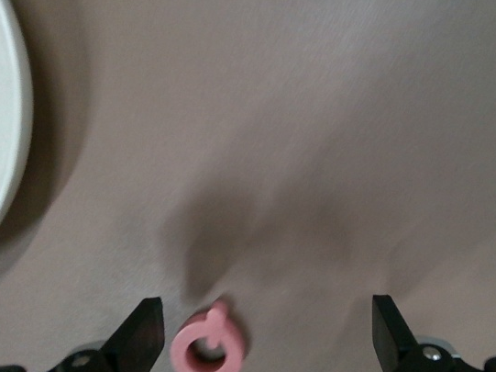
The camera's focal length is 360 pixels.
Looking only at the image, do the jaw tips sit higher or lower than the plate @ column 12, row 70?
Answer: lower
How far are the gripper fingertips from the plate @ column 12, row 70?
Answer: 5.5 in
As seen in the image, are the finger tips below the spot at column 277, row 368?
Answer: no
